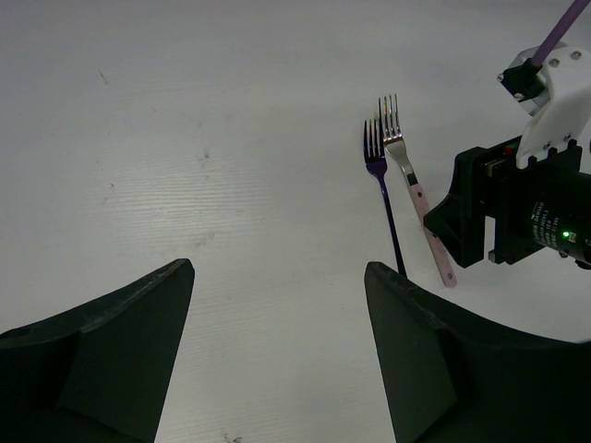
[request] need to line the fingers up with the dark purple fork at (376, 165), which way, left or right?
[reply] Right, I think.
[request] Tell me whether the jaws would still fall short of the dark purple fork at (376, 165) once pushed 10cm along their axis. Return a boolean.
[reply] true
